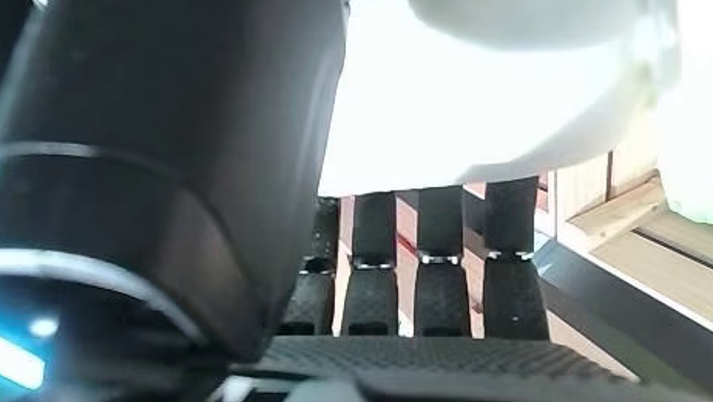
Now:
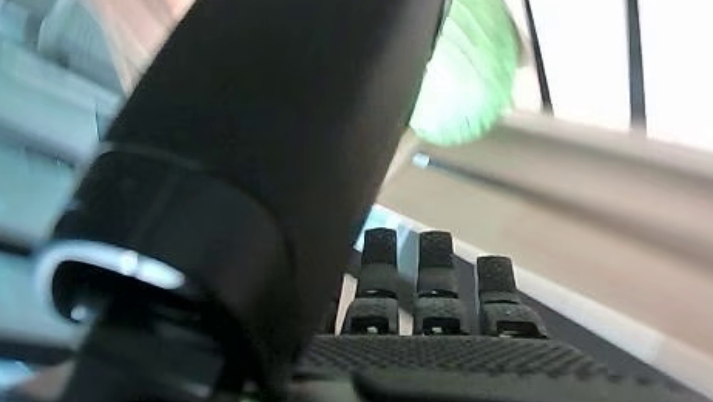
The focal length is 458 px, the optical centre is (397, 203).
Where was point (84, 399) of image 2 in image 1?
on the gripper
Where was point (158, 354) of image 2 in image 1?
on the gripper
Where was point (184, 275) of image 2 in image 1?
on the gripper
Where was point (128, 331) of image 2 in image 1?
on the gripper
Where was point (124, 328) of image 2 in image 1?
on the gripper
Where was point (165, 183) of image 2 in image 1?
on the gripper
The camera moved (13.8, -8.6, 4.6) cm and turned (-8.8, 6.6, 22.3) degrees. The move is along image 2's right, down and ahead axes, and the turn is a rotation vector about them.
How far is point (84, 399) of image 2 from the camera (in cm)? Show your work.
Match in image 1: it moves with the camera, so can't triangulate
Estimated depth: about 5.0 cm
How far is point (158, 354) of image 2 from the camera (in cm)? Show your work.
Match in image 1: it moves with the camera, so can't triangulate
Estimated depth: about 5.2 cm
